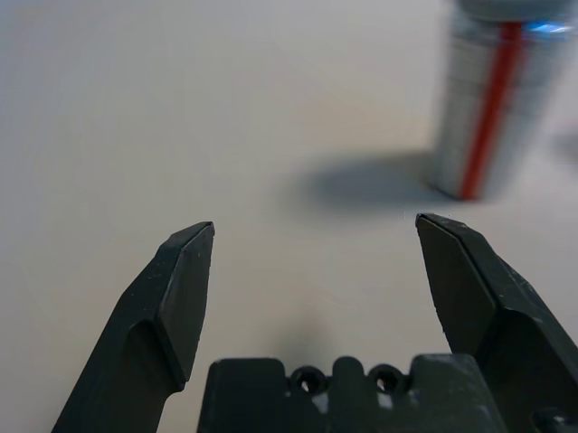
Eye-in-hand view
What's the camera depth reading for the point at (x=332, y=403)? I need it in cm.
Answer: 5.8
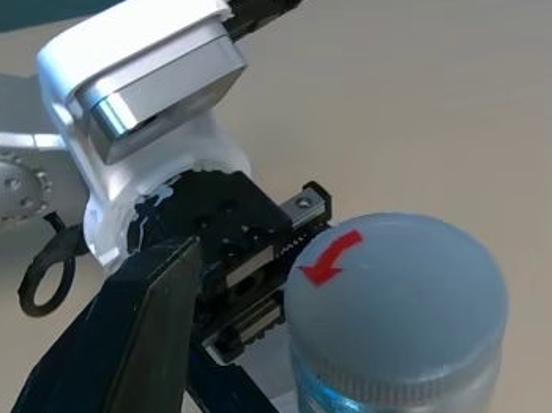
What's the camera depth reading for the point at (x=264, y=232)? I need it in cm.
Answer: 21.2
